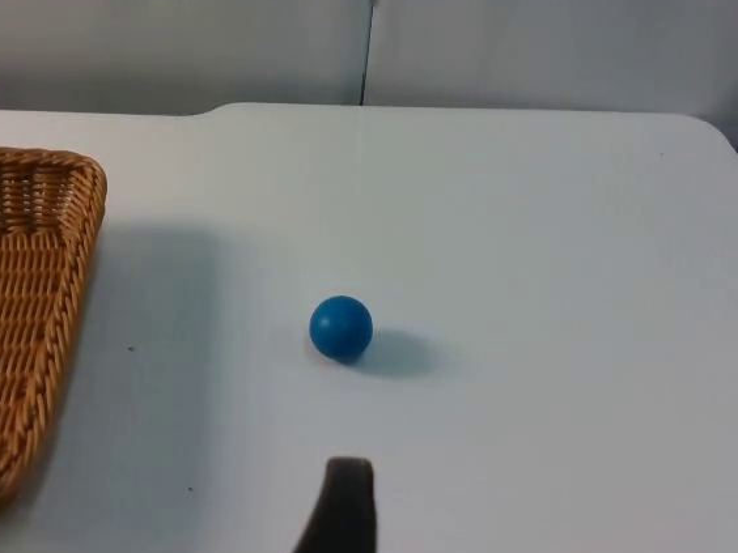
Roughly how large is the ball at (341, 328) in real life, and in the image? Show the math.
Actual span ≈ 4.3 cm
Edge pixels: (313, 312), (368, 344)
Span in the image = √((368 − 313)² + (344 − 312)²) = 64 px
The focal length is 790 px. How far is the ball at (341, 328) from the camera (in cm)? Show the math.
Depth = focal length × actual span / span in the image = 790 × 4.3 / 64 = 53.1 cm
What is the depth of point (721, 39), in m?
0.789
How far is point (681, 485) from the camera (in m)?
0.491
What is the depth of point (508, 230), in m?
0.666
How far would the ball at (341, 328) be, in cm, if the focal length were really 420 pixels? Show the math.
Depth = focal length × actual span / span in the image = 420 × 4.3 / 64 = 28.2 cm
